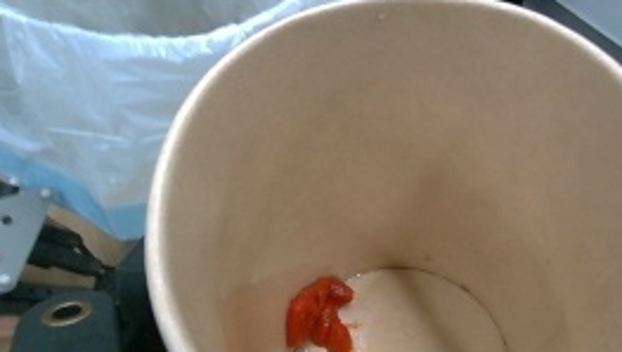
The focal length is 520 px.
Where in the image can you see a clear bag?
(147, 22)

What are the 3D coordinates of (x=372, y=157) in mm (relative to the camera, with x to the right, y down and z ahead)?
(16, -5, 127)

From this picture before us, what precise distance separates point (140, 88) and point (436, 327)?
15.6cm

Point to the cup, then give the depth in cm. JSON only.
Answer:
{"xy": [422, 235], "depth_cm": 15.7}

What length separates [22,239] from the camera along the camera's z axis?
28.6 centimetres

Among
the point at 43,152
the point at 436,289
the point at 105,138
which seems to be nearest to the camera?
the point at 436,289

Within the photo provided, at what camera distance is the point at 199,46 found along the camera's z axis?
0.219 meters

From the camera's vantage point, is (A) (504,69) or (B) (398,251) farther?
(B) (398,251)

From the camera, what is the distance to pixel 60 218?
1.369ft

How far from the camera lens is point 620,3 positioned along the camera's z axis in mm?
1424

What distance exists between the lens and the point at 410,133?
12.1cm

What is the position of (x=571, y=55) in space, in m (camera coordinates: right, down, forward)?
(0.044, -0.020, 0.083)

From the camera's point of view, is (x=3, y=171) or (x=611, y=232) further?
(x=3, y=171)

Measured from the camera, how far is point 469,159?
120 millimetres

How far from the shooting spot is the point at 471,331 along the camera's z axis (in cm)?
15.2

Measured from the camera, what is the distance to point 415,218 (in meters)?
0.151

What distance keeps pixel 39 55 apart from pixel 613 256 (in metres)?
0.234

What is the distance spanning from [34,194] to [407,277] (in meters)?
0.227

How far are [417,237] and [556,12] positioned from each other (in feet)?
5.805
